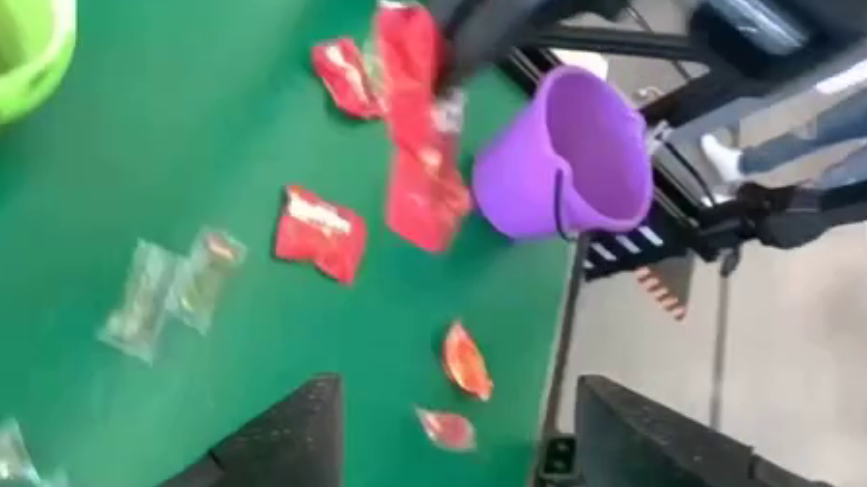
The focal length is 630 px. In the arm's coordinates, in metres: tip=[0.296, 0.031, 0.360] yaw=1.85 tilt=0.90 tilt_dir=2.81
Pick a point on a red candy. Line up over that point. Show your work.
Red candy: at (319, 236)
Going straight down, the gripper lands at: (82, 485)
Offset right in the picture ~ 0.149 m
Offset up in the picture ~ 0.207 m
Picture right, in the arm's axes = (cos(yaw), sin(yaw)) = (cos(1.85), sin(1.85)) = (-0.276, 0.961)
Picture up, in the arm's axes = (-sin(yaw), cos(yaw)) = (-0.961, -0.276)
Move = offset right * picture right + offset up * picture up = 0.149 * (-0.276, 0.961) + 0.207 * (-0.961, -0.276) = (-0.240, 0.086) m
Goal = tip + move = (0.296, 0.031) + (-0.240, 0.086) = (0.056, 0.117) m
Length of the move = sqrt((-0.240)**2 + 0.086**2) = 0.255 m
Lined up to begin with (within 0.02 m)? 0.255 >= 0.02, so no
